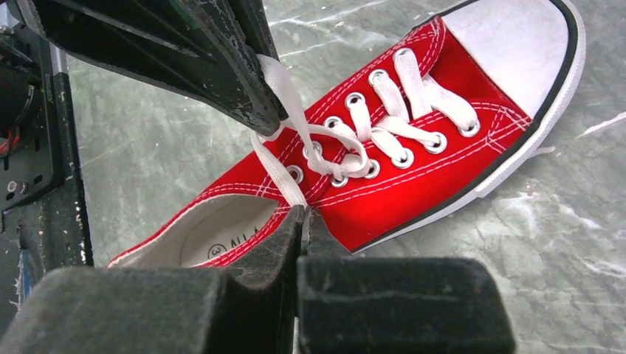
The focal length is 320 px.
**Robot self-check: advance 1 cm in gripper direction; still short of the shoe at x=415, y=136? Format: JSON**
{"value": true}

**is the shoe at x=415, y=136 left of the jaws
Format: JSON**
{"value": false}

